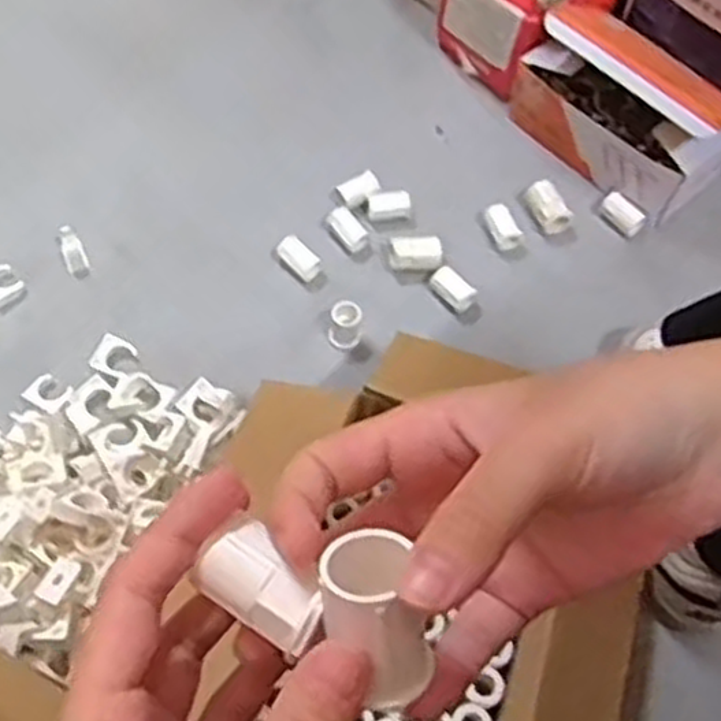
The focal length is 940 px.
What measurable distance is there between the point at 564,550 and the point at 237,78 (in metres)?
0.788

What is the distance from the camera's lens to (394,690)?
0.228m

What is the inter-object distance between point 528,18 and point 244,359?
0.405 metres

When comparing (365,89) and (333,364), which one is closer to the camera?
(333,364)

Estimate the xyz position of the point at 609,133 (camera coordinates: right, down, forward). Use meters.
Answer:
(0.220, -0.202, 0.835)

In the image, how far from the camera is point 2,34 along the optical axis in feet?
3.066

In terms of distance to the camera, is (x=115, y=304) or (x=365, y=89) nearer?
(x=115, y=304)

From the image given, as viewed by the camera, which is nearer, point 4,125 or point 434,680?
point 434,680

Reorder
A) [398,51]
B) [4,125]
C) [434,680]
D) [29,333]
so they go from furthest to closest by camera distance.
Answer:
1. [398,51]
2. [4,125]
3. [29,333]
4. [434,680]

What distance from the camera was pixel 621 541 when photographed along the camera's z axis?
0.832 feet

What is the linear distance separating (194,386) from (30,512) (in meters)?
0.169

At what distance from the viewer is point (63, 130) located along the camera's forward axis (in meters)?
0.897

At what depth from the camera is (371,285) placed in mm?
843

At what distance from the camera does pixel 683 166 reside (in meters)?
0.807

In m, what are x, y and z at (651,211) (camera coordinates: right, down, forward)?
(0.262, -0.136, 0.856)

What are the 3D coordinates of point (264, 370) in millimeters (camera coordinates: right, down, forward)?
(-82, 7, 798)

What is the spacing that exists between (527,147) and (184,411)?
422mm

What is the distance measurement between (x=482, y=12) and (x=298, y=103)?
0.201 metres

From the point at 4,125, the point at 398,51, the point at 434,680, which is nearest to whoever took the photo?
the point at 434,680

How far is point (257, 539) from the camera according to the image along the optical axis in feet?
0.807

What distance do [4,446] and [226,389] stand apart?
0.588 ft

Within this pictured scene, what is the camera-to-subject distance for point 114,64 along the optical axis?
0.939m

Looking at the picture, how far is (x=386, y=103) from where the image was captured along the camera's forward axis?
95.0 centimetres
